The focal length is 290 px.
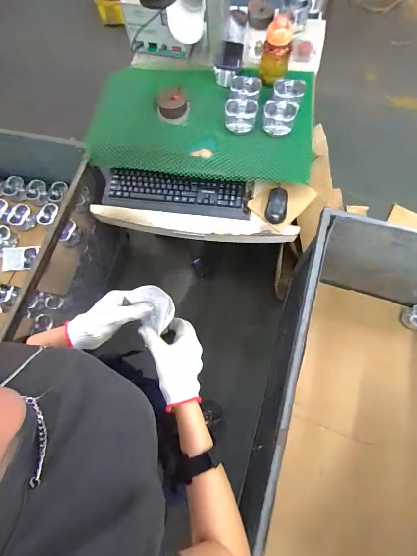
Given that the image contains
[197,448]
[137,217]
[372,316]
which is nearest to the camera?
[197,448]

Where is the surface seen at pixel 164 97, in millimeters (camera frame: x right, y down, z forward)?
(-139, -569, 918)

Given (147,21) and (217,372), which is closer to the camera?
(147,21)

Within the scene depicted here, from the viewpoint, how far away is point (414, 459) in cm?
116.7

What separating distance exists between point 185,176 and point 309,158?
14.64 inches

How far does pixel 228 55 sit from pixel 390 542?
1823 millimetres

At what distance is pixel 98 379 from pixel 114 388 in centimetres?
2.0

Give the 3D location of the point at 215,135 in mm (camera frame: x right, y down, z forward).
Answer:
(20, -434, 882)

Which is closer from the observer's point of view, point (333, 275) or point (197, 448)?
point (197, 448)

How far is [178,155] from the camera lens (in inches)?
34.59

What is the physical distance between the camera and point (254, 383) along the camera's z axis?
132.3 centimetres

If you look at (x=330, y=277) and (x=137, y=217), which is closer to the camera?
(x=137, y=217)

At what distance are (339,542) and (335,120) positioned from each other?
6.764ft

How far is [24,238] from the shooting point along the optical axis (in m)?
1.18

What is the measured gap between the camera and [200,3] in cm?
92.2

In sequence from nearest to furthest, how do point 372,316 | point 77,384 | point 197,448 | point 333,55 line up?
point 77,384
point 197,448
point 372,316
point 333,55

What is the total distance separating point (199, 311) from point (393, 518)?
3.760 feet

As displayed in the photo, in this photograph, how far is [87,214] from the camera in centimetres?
120.0

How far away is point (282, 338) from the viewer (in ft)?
4.57

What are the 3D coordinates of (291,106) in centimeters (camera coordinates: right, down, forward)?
(24.5, -51.0, 86.3)

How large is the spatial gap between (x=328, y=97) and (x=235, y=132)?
1.22m

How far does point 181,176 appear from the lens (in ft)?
3.01

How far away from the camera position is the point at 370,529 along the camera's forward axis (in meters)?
1.09
